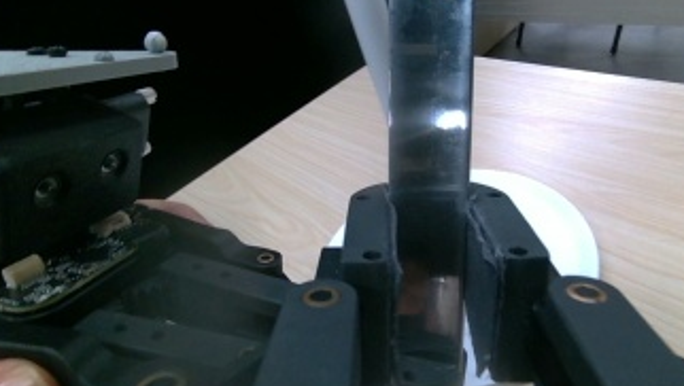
> Which of the point at column 398, row 198 and the point at column 353, row 15 is at the front, depth-wise?
the point at column 398, row 198
> Quick one: depth of the point at column 177, row 238? No need to be exact.
approx. 0.15 m
> Estimate the real-world distance between the point at column 52, row 283 and the dark handle seen at column 428, row 100. No need to be exact.
approx. 0.10 m
> Let me know the depth of the dark handle seen at column 428, row 100. No need to be exact.
approx. 0.09 m
> Depth reading at the point at column 52, row 283? No need to be exact.
approx. 0.12 m
